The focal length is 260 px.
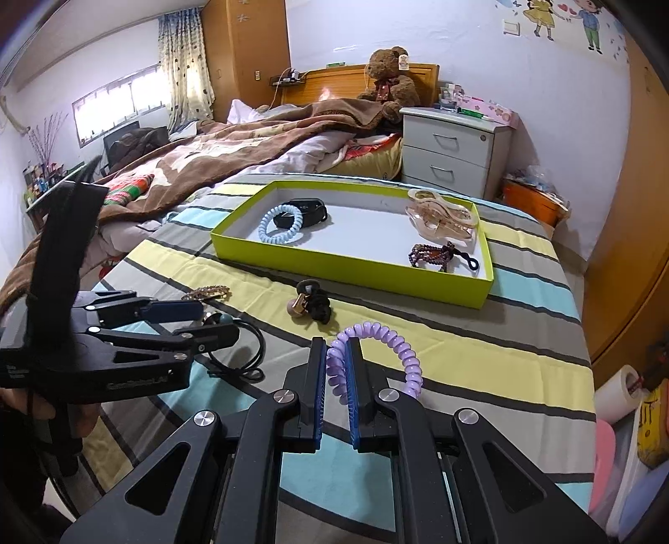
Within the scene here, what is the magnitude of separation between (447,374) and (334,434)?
0.283 feet

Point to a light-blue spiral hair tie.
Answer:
[282,223]

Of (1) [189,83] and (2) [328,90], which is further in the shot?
(1) [189,83]

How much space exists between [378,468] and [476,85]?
5.000 ft

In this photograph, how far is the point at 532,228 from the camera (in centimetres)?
29.1

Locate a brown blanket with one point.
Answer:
[234,146]

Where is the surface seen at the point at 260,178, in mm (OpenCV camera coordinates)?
(-142, -200, 464)

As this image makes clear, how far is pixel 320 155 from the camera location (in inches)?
32.35

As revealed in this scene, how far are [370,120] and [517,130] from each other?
75.4 centimetres

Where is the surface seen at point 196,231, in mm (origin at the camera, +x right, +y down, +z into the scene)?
(-197, -72, 331)

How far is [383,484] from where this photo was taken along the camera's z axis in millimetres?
110

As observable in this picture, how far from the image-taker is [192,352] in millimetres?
131

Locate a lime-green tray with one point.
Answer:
[346,267]

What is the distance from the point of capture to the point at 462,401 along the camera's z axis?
14.2cm

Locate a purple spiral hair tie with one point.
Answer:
(394, 344)

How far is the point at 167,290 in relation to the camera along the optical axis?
23.9 cm

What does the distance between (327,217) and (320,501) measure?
28.5cm

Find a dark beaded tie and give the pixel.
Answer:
[432,255]

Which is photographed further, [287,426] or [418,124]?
[418,124]

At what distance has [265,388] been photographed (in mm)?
161

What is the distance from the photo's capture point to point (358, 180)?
1.361ft

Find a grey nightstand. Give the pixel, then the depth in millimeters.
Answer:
[455, 151], 812 millimeters

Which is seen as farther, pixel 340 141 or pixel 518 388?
pixel 340 141
